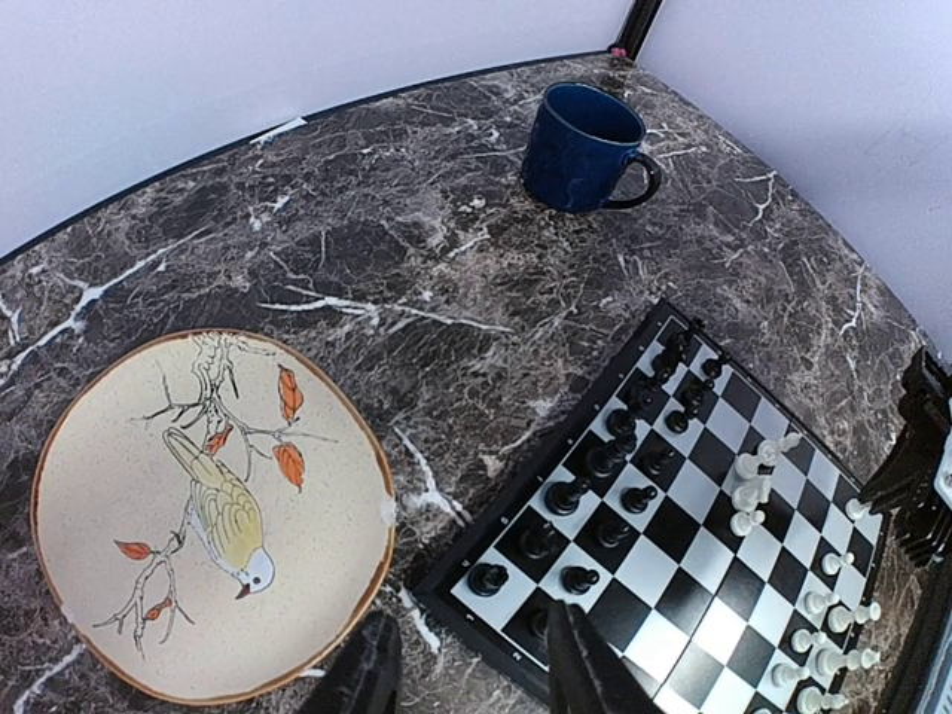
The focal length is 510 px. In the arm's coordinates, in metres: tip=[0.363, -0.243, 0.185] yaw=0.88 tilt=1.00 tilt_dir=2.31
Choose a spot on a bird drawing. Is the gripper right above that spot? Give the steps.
Bird drawing: pixel (223, 513)
Going straight down, the gripper lands at: (405, 640)
Error right in the picture ≈ -0.098 m
Error up in the picture ≈ 0.058 m
Picture right, in the arm's axes = (cos(yaw), sin(yaw)) = (cos(0.88), sin(0.88)) = (0.637, 0.771)
Picture up, in the arm's axes = (-sin(yaw), cos(yaw)) = (-0.771, 0.637)
Move = error right × picture right + error up × picture up = -0.098 × (0.637, 0.771) + 0.058 × (-0.771, 0.637) = (-0.107, -0.039) m
Goal = tip + move = (0.363, -0.243) + (-0.107, -0.039) = (0.256, -0.282) m
Distance to move = √((-0.107)² + (-0.039)²) = 0.114 m
Lined up (within 0.02 m)? 0.114 ≥ 0.02, so no
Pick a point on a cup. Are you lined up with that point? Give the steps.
Cup: pixel (583, 143)
Going straight down, the gripper lands at: (405, 640)
Error right in the picture ≈ 0.109 m
Error up in the picture ≈ 0.324 m
Picture right, in the arm's axes = (cos(yaw), sin(yaw)) = (cos(0.88), sin(0.88)) = (0.637, 0.771)
Picture up, in the arm's axes = (-sin(yaw), cos(yaw)) = (-0.771, 0.637)
Move = error right × picture right + error up × picture up = 0.109 × (0.637, 0.771) + 0.324 × (-0.771, 0.637) = (-0.180, 0.290) m
Goal = tip + move = (0.363, -0.243) + (-0.180, 0.290) = (0.183, 0.047) m
Distance to move = √((-0.180)² + 0.290²) = 0.341 m
Lined up (within 0.02 m)? 0.341 ≥ 0.02, so no
